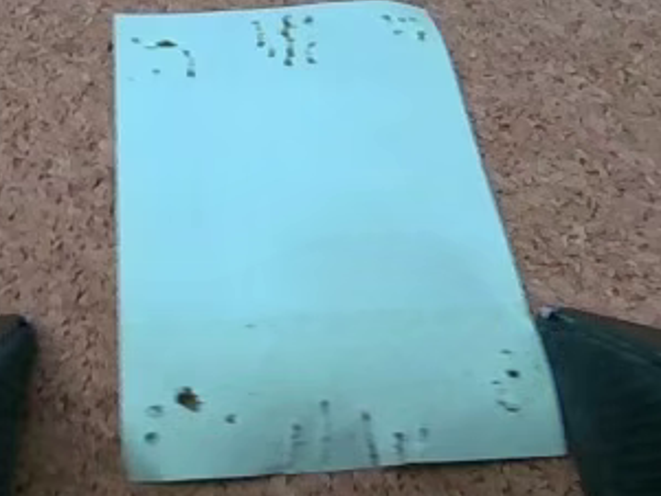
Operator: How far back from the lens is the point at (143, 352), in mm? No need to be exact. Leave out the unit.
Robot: 100
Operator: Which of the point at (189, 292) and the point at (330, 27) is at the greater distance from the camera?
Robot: point at (330, 27)
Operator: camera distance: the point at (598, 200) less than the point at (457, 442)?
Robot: no
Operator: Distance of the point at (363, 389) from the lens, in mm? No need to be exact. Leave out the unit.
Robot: 102
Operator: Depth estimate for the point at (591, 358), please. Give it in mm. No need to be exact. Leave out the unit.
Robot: 94
